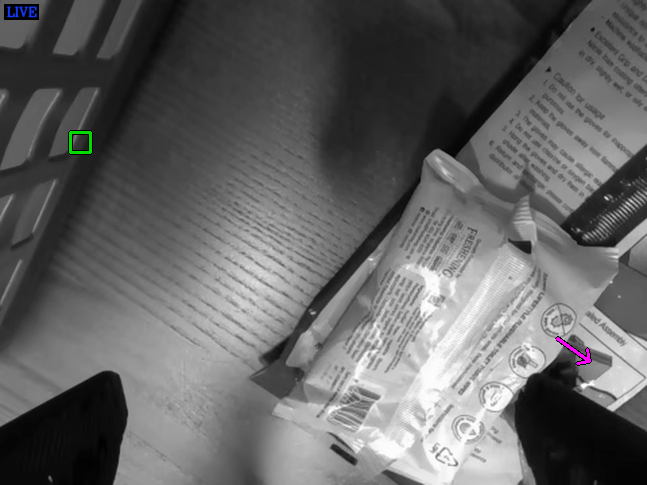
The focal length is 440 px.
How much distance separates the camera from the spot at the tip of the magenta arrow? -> The range from the camera to the spot at the tip of the magenta arrow is 0.183 m.
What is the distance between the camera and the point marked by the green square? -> Along the camera's viewing axis, the point marked by the green square is 0.156 m out.
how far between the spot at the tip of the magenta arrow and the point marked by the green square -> The distance separating the spot at the tip of the magenta arrow and the point marked by the green square is roughly 0.219 m.
